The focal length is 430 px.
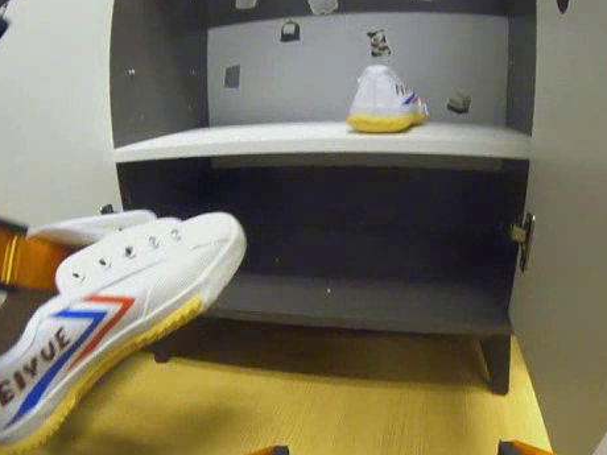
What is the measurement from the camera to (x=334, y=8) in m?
0.597

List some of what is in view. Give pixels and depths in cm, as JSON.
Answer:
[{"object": "shoe cabinet", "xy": [349, 144], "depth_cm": 38.9}]

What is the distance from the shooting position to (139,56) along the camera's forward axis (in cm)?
50.1

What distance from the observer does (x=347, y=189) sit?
69.4 centimetres

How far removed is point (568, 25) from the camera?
0.226m

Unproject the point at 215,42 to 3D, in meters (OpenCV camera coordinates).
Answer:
(-0.170, -0.369, 0.670)

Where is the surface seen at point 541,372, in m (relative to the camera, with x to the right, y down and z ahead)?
(0.180, 0.126, 0.268)

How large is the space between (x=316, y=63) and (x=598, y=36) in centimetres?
51.2

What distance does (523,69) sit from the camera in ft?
1.466

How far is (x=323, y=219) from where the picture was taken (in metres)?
0.720

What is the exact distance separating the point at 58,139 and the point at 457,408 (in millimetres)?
555

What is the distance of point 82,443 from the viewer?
0.406 meters

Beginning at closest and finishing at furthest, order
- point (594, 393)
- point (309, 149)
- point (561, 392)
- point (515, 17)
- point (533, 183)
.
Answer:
point (594, 393) < point (561, 392) < point (533, 183) < point (309, 149) < point (515, 17)

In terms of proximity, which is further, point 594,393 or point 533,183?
point 533,183

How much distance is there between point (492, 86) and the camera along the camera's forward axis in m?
0.564

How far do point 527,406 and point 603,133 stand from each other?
1.246 ft

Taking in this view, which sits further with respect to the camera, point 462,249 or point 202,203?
point 202,203

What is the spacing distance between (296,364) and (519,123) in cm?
47.1
